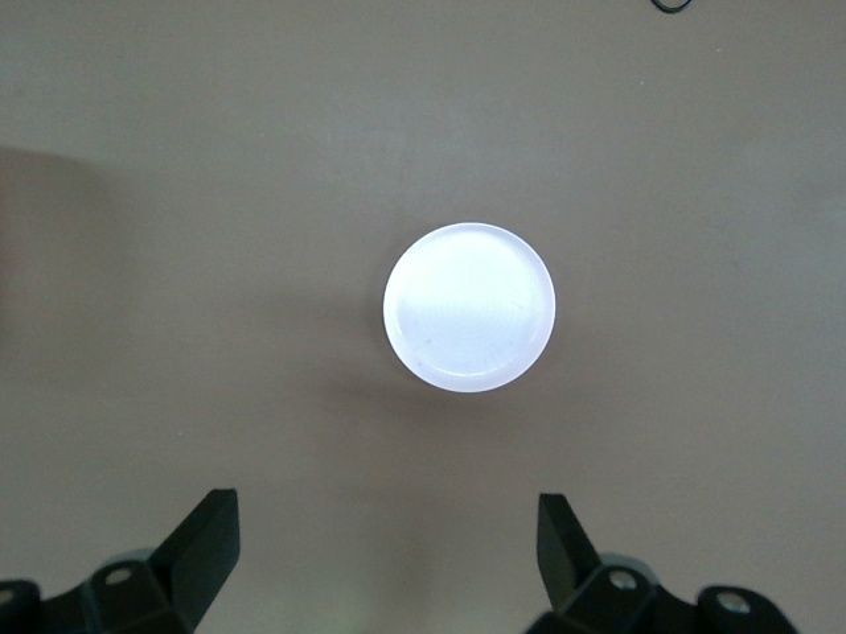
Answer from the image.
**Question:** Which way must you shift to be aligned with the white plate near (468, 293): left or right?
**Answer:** Right.

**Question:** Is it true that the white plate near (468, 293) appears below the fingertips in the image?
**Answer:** No.

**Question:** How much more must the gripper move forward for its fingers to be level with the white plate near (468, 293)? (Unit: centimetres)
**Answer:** 40.2 centimetres.

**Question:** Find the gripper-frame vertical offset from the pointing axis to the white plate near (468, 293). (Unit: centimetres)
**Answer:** Up by 4.1 centimetres.

